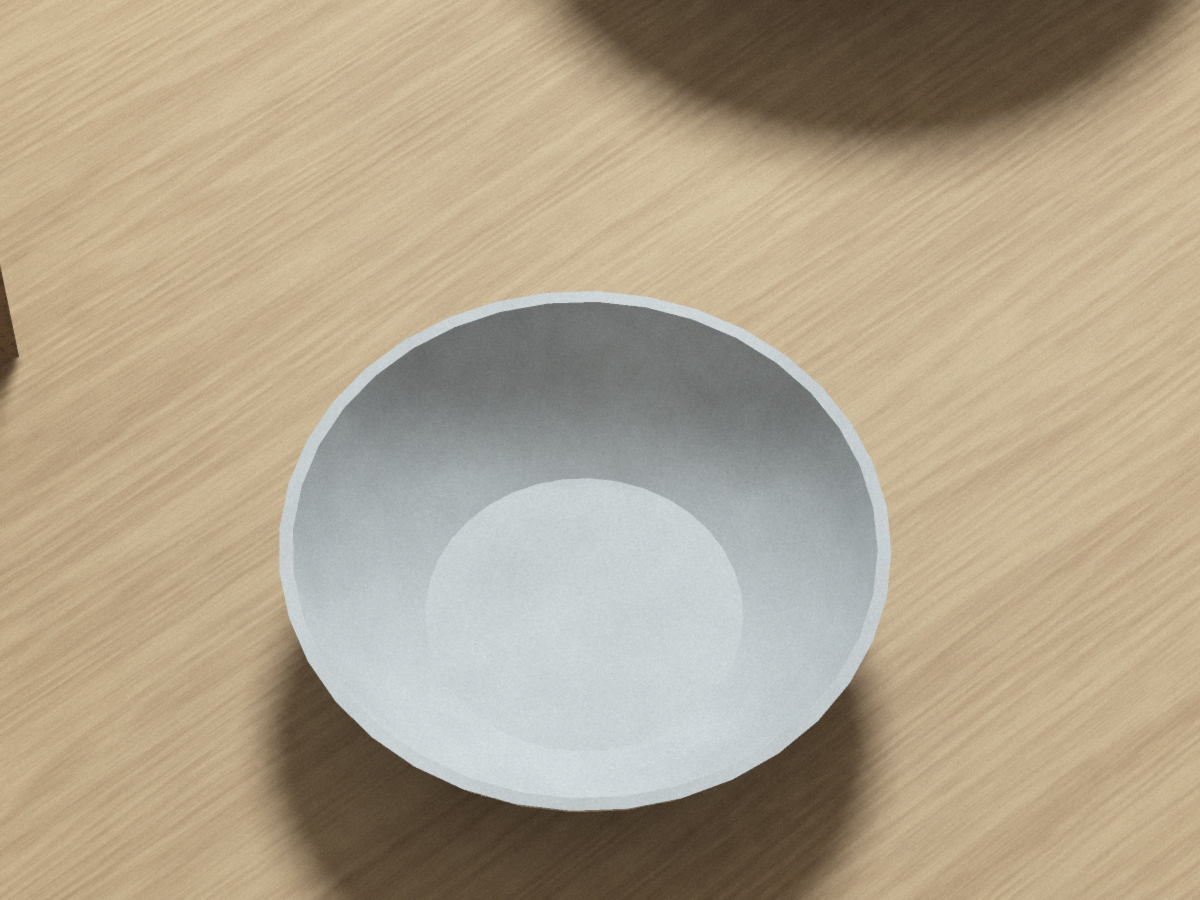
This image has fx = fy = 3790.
In camera coordinates, the surface at [697, 118] has a depth of 94.5 cm.
The bowl @ [584, 551] has a depth from the camera of 87.0 cm.
The surface at [589, 435] has a depth from the camera of 88.1 cm.
Judging by eye, the surface at [877, 720] is 85.1 cm from the camera.
The distance between the lens and the surface at [334, 462] is 85.3 cm.
